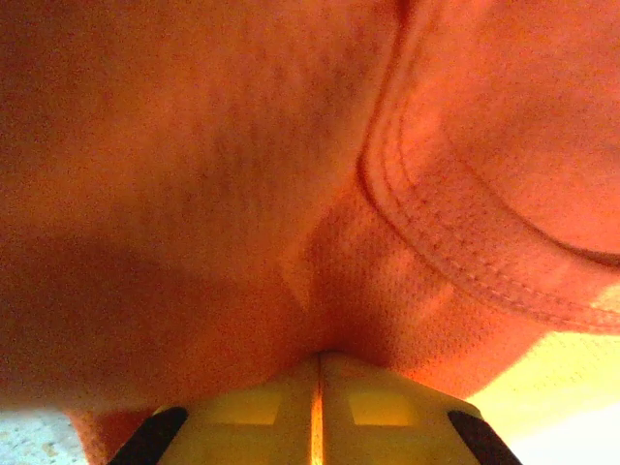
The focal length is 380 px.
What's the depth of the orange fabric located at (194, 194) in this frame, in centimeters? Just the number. 6.8
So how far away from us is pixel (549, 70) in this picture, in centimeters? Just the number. 8.3
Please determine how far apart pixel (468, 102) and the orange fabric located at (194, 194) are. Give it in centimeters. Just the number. 6.1
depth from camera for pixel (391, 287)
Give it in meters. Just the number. 0.090
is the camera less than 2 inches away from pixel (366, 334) No.
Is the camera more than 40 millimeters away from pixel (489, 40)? Yes.
